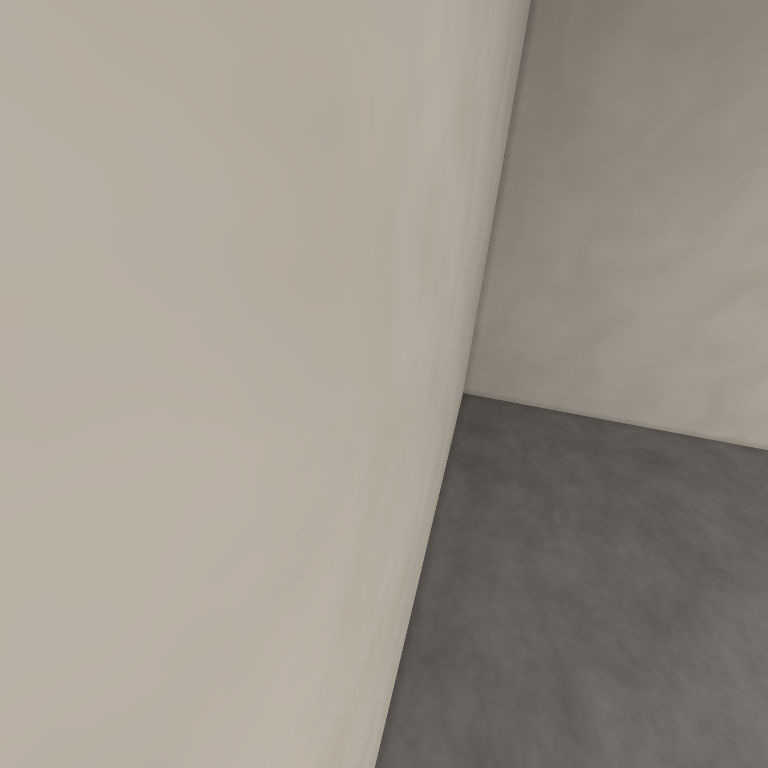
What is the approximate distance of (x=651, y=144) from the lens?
5.905 feet

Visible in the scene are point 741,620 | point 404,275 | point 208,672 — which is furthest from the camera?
point 741,620

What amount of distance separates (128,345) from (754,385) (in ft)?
10.943

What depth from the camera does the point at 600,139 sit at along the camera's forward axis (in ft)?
6.080

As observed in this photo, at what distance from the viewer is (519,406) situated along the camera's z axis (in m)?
2.816

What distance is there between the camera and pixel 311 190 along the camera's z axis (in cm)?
14.3

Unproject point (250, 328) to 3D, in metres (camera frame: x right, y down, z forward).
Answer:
(-0.049, -0.020, 0.122)

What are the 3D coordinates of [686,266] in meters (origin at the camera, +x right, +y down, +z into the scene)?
(1.844, -0.716, 2.019)

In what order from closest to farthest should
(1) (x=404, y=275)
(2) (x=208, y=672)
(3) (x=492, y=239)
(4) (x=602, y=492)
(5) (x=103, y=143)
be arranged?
(5) (x=103, y=143) → (2) (x=208, y=672) → (1) (x=404, y=275) → (4) (x=602, y=492) → (3) (x=492, y=239)

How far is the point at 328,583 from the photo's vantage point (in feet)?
0.872

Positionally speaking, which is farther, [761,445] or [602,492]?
[761,445]

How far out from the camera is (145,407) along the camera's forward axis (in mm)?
88

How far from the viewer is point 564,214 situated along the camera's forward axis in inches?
81.82

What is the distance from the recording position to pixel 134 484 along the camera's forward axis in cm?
8.9

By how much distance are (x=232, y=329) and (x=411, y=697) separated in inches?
65.41

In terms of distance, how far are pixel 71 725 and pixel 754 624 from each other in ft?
7.934

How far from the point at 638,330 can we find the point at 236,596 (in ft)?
9.313

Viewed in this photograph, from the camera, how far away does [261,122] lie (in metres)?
0.109

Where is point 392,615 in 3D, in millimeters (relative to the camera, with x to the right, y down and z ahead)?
(20, 535, 765)

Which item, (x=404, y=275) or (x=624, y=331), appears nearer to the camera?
(x=404, y=275)

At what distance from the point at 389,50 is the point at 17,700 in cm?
30.0

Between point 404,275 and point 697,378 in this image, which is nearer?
point 404,275

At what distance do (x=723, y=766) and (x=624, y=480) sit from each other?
1.298 metres
